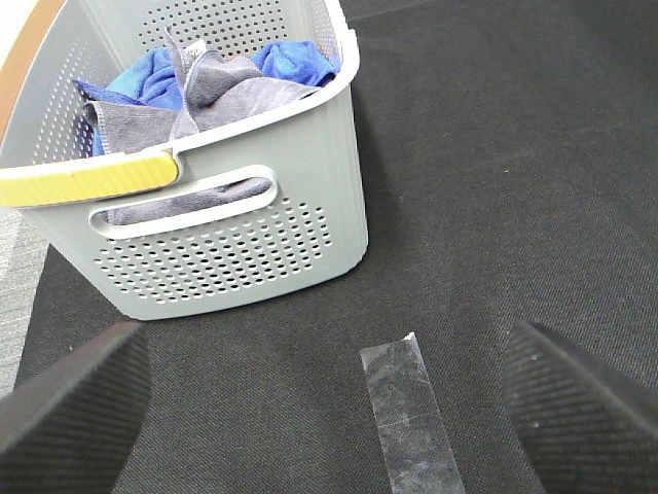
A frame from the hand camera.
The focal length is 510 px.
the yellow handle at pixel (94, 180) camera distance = 11.5 inches
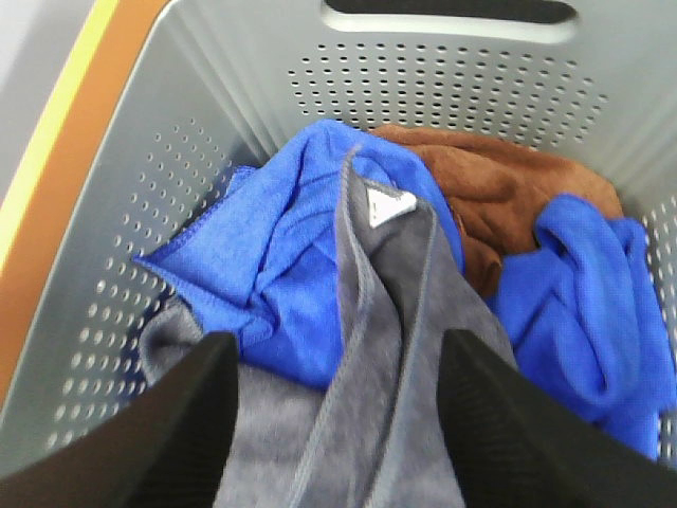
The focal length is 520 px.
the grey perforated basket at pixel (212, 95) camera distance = 11.0 inches
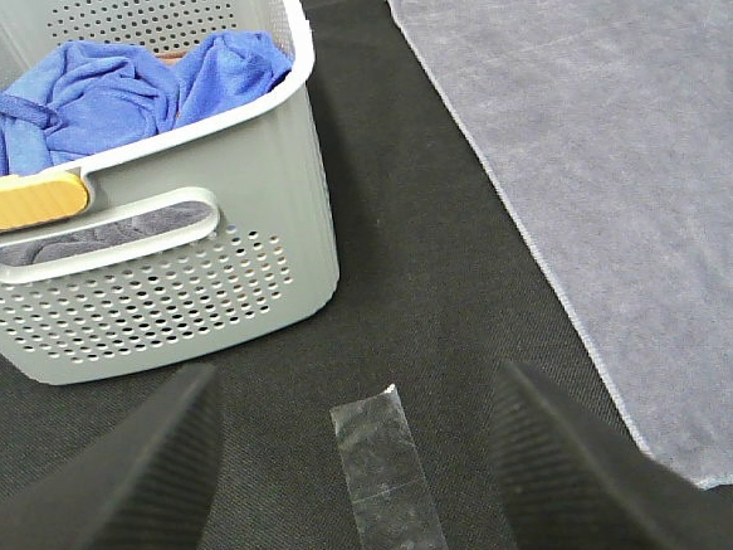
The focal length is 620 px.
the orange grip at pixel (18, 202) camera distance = 10.9 inches
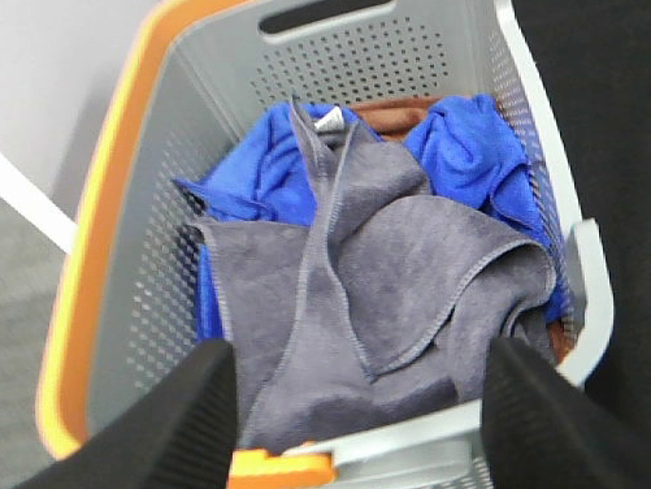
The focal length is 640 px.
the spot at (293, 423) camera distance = 13.8 inches
